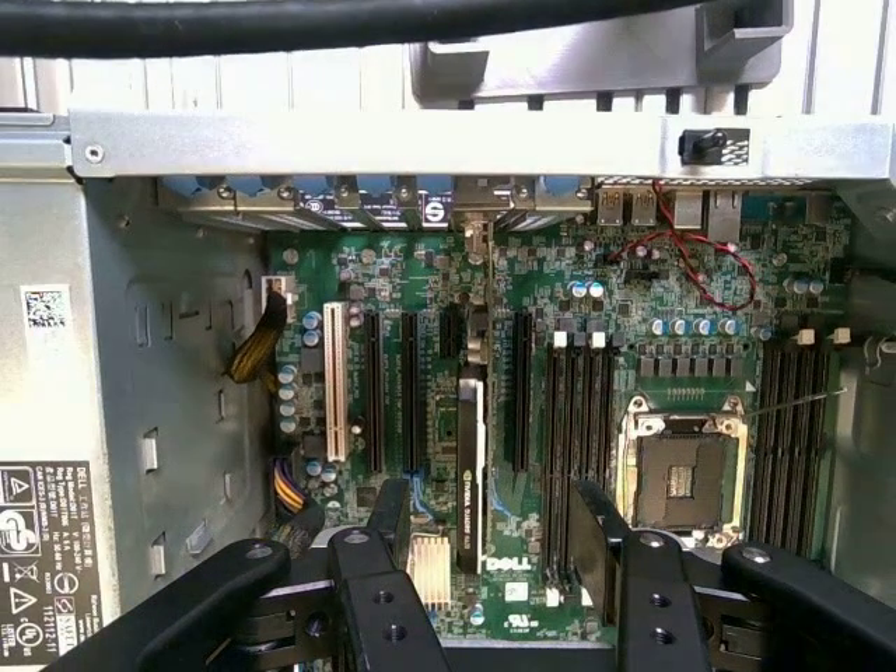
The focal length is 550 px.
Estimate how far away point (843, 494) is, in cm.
31.5
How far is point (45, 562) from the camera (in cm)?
16.2
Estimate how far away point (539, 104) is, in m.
0.31
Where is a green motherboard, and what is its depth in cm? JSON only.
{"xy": [592, 332], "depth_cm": 30.1}
